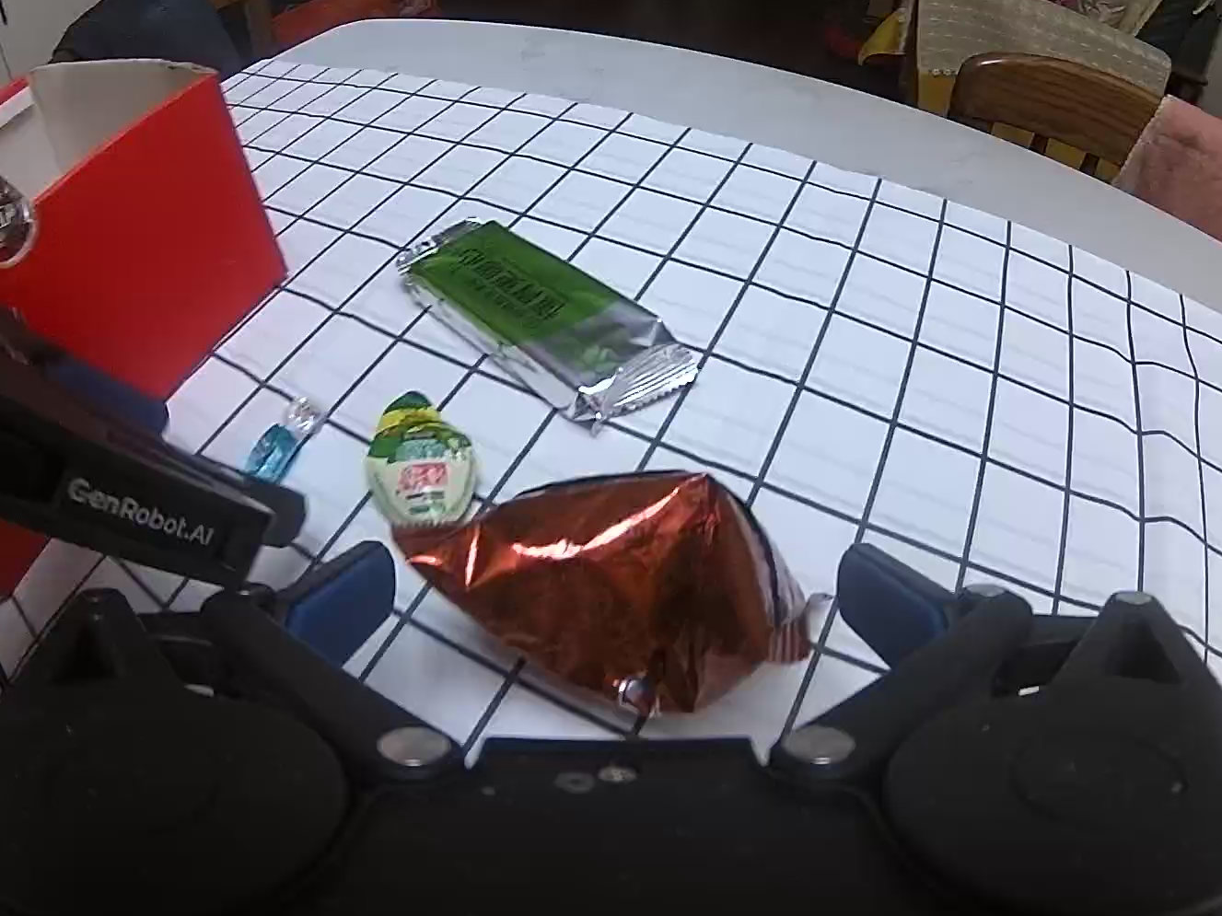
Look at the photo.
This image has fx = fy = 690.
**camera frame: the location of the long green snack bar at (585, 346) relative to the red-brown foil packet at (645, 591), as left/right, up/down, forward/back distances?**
1.7 cm left / 5.5 cm up / 10.7 cm forward

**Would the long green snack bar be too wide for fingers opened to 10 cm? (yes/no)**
no

